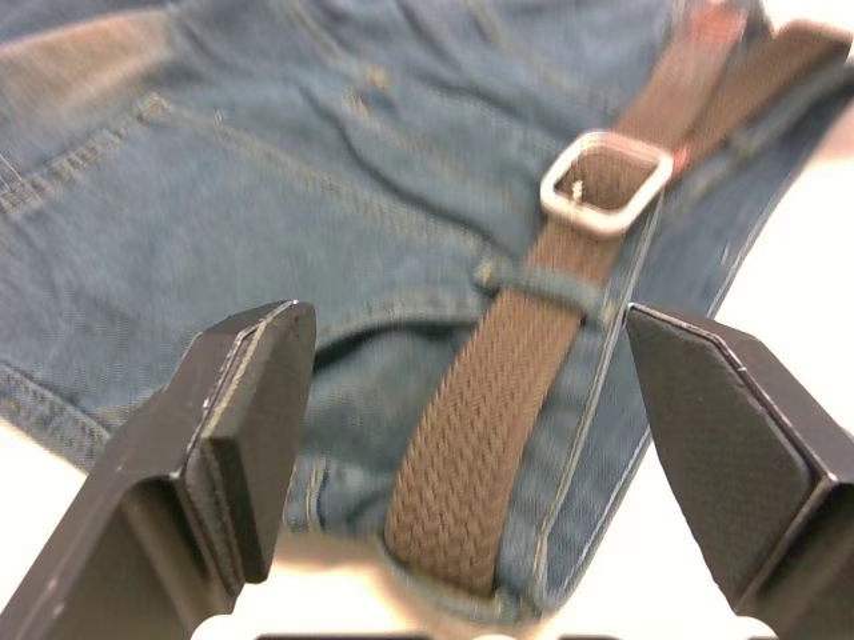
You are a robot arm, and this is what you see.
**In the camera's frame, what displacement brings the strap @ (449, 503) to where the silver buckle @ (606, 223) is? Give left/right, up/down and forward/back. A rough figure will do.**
right 0.07 meters, then up 0.10 meters, then forward 0.05 meters

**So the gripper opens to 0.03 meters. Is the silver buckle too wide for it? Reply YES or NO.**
YES

